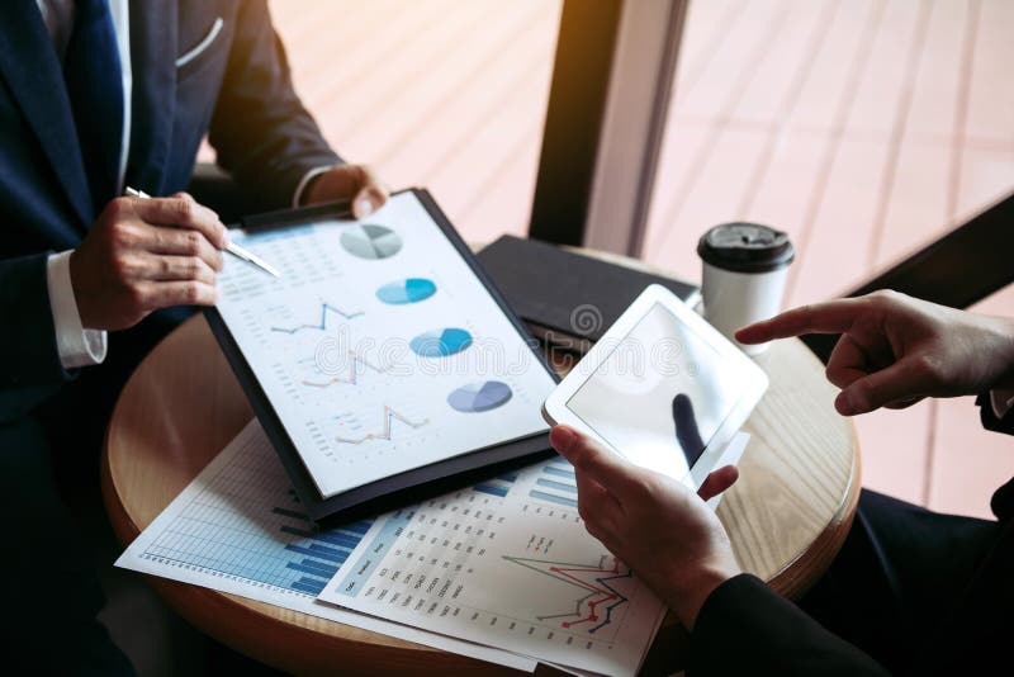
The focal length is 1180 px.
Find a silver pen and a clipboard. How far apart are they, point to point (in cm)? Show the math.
Silver pen: at (228, 246), depth: about 105.0 cm
Clipboard: at (410, 477), depth: about 94.0 cm
Difference across the image: about 25.6 cm
Depth difference = 105.0 - 94.0 = 11.0 cm
Total distance = sqrt(difference across the image^2 + depth difference^2) = sqrt(25.6^2 + 11.0^2) = 27.9 cm
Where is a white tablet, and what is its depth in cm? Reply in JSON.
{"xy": [659, 388], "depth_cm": 97.2}
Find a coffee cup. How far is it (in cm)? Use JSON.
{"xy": [743, 275], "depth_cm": 109.5}
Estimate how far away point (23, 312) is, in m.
1.016
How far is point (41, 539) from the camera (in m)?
1.103
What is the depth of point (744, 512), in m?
0.966
